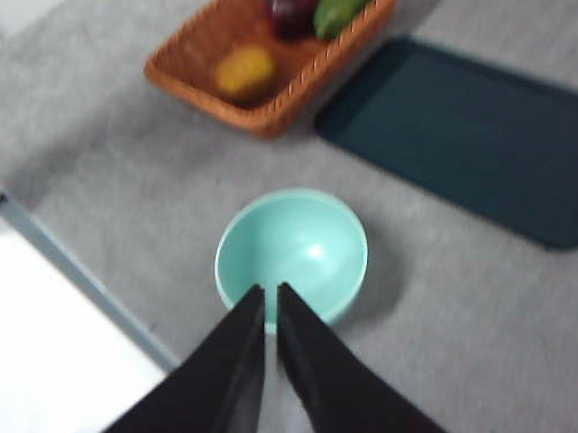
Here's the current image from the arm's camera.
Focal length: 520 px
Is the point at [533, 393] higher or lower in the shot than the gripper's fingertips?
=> Lower.
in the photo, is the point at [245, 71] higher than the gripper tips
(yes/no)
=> Yes.
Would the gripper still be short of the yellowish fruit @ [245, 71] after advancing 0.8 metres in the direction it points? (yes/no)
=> No.
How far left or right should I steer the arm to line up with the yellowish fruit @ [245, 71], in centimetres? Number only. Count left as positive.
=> 2.3
